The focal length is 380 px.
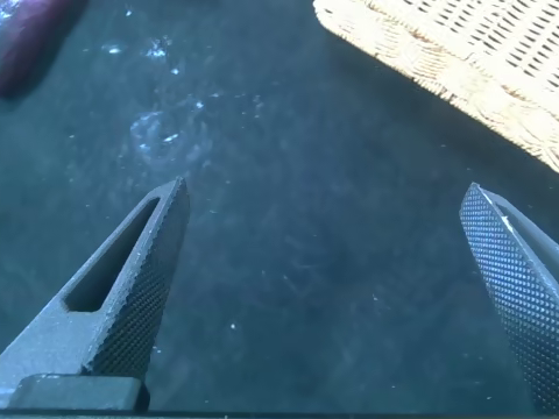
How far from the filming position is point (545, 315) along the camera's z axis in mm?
82

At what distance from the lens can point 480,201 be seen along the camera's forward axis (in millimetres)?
116

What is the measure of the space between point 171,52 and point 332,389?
0.296 metres

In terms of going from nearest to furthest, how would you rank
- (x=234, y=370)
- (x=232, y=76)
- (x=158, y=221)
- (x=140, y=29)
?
(x=158, y=221) < (x=234, y=370) < (x=232, y=76) < (x=140, y=29)

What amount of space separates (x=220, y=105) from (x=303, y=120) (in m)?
0.070

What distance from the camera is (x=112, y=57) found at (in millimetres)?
341

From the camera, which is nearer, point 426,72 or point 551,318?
point 551,318

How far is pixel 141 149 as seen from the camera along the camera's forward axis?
0.322 metres

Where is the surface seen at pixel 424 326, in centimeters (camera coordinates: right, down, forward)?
(9.8, 7.9, 25.0)

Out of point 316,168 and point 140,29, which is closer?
point 316,168

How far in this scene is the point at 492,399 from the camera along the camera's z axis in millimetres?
234

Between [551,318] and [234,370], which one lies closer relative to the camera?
[551,318]

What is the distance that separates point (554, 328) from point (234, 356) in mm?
238

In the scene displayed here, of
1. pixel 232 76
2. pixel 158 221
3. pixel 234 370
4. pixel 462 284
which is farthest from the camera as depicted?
pixel 232 76

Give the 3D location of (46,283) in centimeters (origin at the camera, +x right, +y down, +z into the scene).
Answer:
(-19.9, 6.3, 32.9)

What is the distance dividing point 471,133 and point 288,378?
216 mm

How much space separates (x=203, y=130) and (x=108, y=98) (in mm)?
97

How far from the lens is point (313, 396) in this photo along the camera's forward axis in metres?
0.263

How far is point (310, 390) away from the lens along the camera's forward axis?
26.4 centimetres

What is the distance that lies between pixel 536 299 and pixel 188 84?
0.297m

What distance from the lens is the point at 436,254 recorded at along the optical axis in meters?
0.253

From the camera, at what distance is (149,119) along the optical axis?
324 millimetres

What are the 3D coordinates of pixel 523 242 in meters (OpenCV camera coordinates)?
(0.063, 0.009, 0.094)
